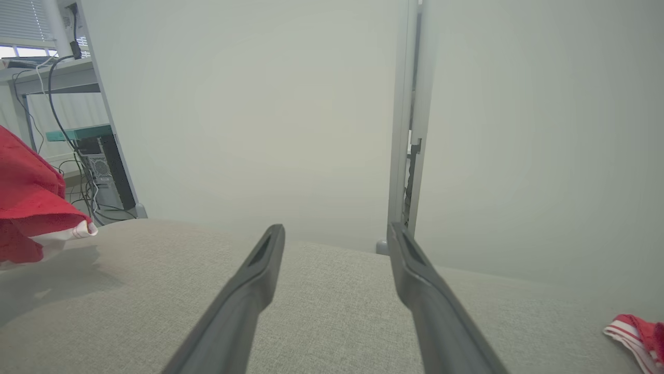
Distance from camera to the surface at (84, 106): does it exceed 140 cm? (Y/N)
Y
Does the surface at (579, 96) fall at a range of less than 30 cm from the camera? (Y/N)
N
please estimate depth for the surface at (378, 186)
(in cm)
roughly 62.2 cm
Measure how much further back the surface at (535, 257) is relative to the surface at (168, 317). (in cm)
roughly 29.0 cm
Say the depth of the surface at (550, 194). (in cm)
roughly 49.8 cm
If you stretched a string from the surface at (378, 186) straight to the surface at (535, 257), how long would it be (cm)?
roughly 37.7 cm
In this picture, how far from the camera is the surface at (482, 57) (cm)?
roughly 46.8 cm
